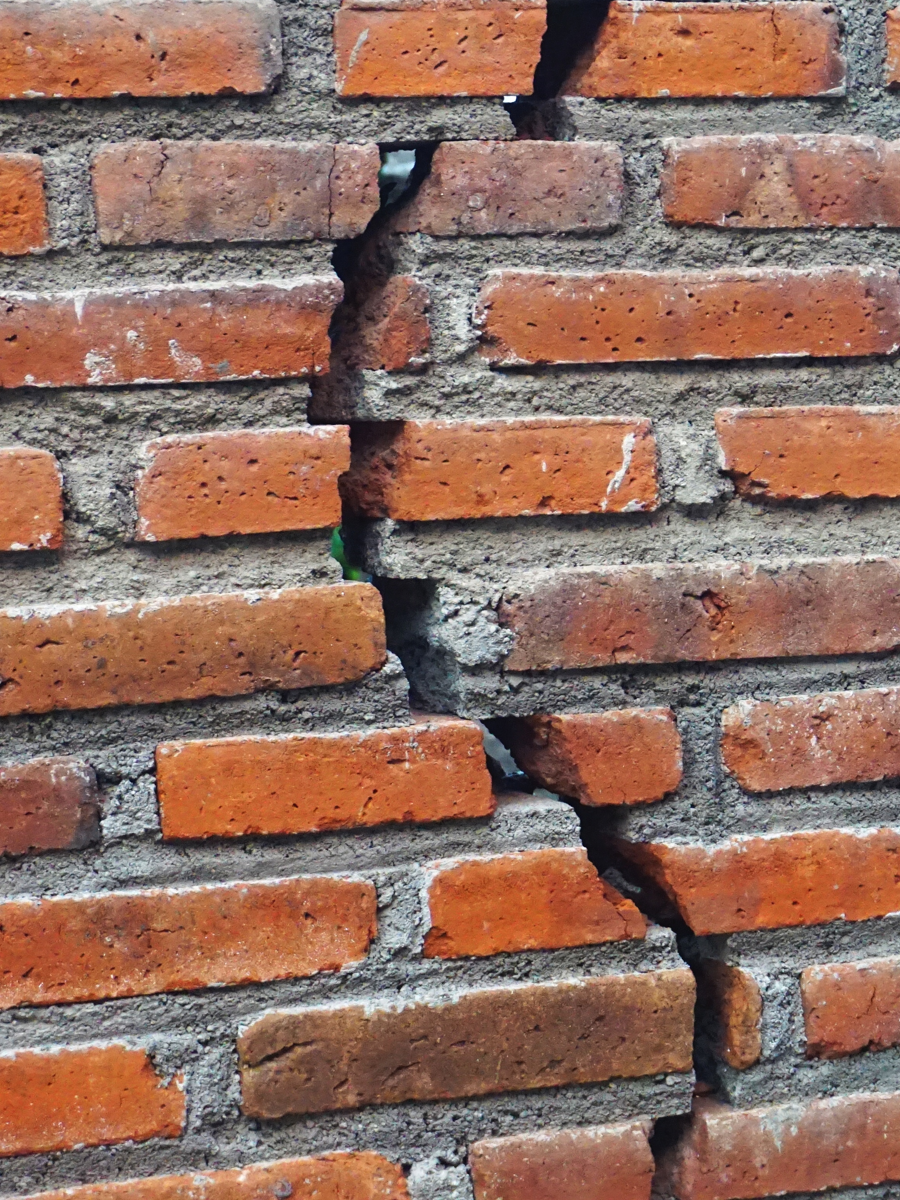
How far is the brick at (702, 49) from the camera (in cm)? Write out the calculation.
Edge pixels: (574, 65), (844, 65)
Actual span ≈ 12.7 cm
Span in the image = 844 - 574 = 270 px
Focal length ≈ 3860 px
Depth = focal length × actual span / span in the image = 3860 × 12.7 / 270 = 181.6 cm
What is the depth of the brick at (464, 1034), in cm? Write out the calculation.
Edge pixels: (241, 1068), (692, 1020)
Actual span ≈ 21.1 cm
Span in the image = √((692 - 241)² + (1068 - 1020)²) = 454 px
Depth = focal length × actual span / span in the image = 3860 × 21.1 / 454 = 179.4 cm
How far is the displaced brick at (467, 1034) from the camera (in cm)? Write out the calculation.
Edge pixels: (241, 1068), (693, 1019)
Actual span ≈ 21.2 cm
Span in the image = √((693 - 241)² + (1068 - 1019)²) = 455 px
Depth = focal length × actual span / span in the image = 3860 × 21.2 / 455 = 179.9 cm
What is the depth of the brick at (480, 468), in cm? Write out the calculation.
Edge pixels: (343, 476), (655, 466)
Actual span ≈ 14.7 cm
Span in the image = √((655 - 343)² + (476 - 466)²) = 312 px
Depth = focal length × actual span / span in the image = 3860 × 14.7 / 312 = 181.9 cm
